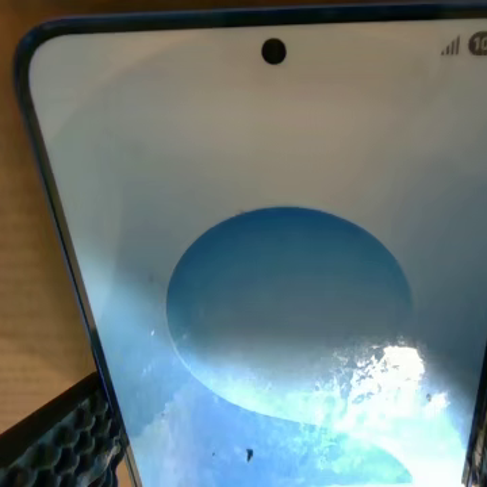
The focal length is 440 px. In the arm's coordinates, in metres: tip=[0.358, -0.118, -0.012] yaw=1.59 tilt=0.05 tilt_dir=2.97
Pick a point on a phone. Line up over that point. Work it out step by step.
Phone: at (286, 149)
Where the gripper would land: (298, 399)
Gap right in the image ≈ -0.002 m
Gap up in the image ≈ 0.056 m
Image right, in the arm's axes = (cos(yaw), sin(yaw)) = (cos(1.59), sin(1.59)) = (-0.019, 1.000)
Image up, in the arm's axes = (-sin(yaw), cos(yaw)) = (-1.000, -0.019)
Move = gap right · image right + gap up · image up = -0.002 · (-0.019, 1.000) + 0.056 · (-1.000, -0.019) = (-0.056, -0.003) m
Target = tip + move = (0.358, -0.118) + (-0.056, -0.003) = (0.302, -0.121) m
Length of the move = √((-0.056)² + (-0.003)²) = 0.056 m
Lined up already (within 0.02 m)? 0.056 ≥ 0.02, so no
